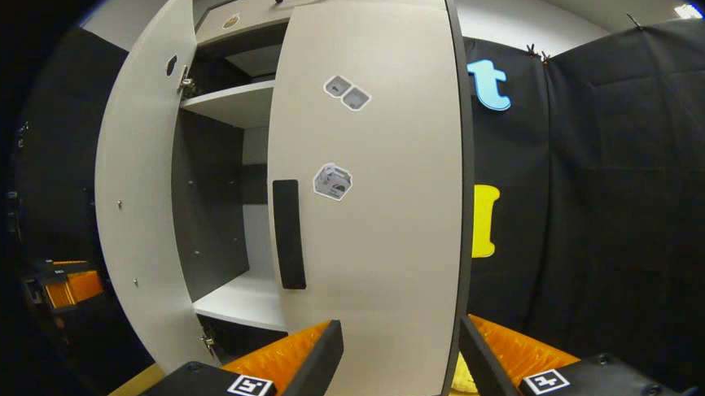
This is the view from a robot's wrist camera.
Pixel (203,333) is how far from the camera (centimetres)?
41.1 centimetres

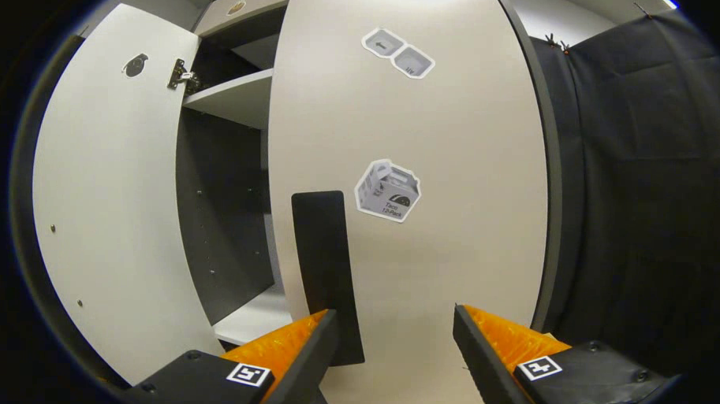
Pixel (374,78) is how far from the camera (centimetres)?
21.2 centimetres

